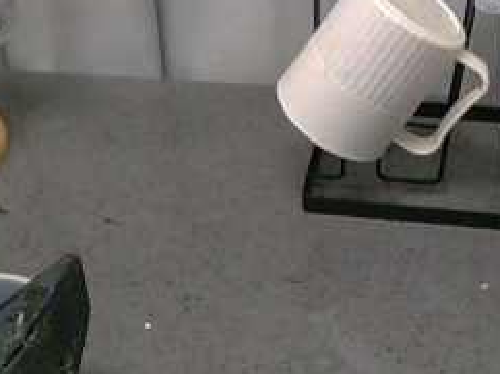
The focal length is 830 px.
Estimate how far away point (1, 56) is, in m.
0.72
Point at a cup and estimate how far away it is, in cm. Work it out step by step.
Position in the image: (389, 42)
Opposite edges: (332, 154), (444, 2)
Span in the image = √((444 − 332)² + (154 − 2)²) = 189 px
Physical span ≈ 11.3 cm
Distance = focal length × physical span ÷ span in the image = 830 × 11.3 ÷ 189 = 49.6 cm
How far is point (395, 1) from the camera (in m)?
0.48
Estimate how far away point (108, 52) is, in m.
0.70
